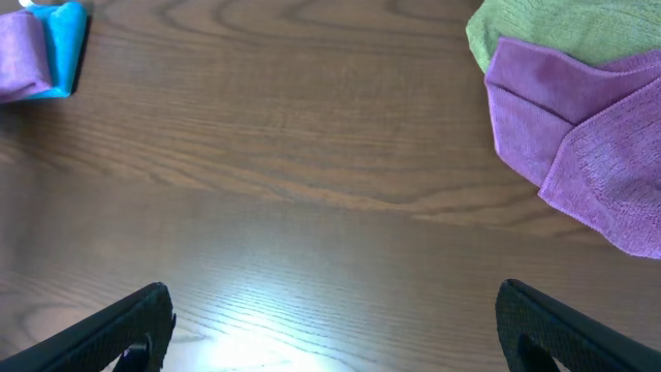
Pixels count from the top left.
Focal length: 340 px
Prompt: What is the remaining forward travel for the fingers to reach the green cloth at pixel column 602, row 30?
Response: About 0.274m along the axis.

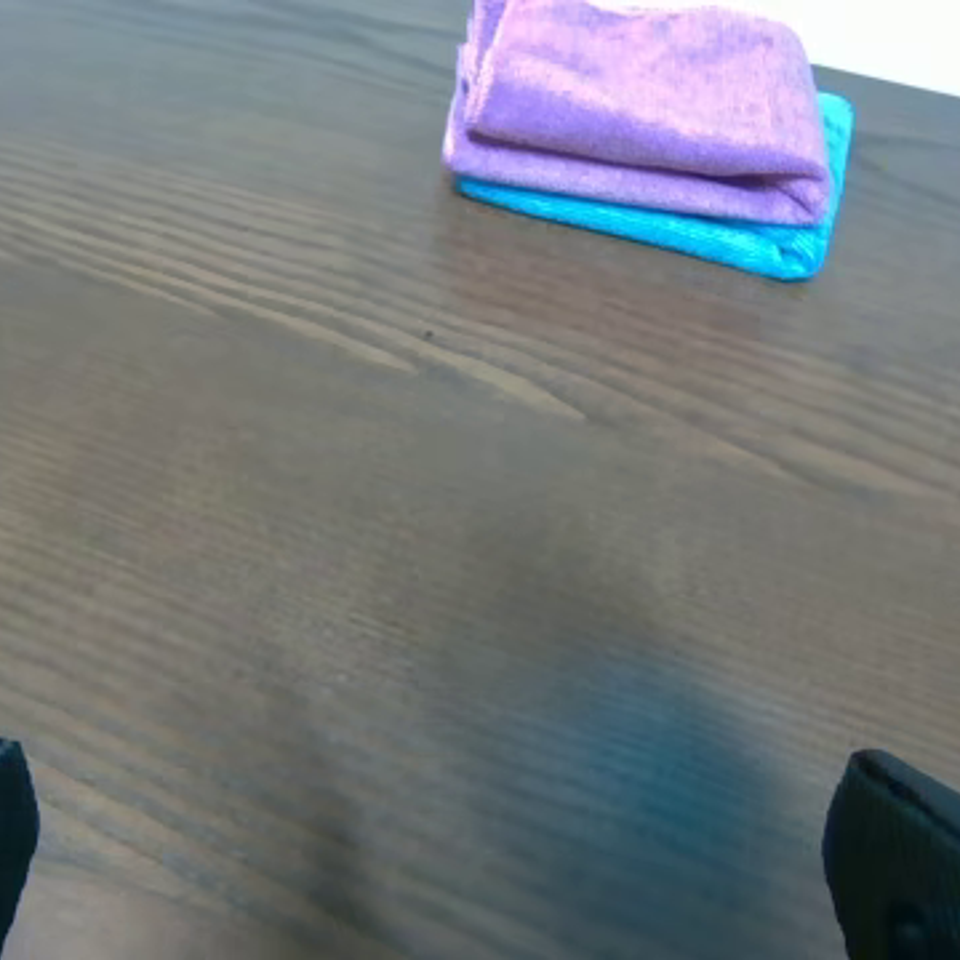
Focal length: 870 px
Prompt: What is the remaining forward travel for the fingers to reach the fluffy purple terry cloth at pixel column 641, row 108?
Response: About 0.295m along the axis.

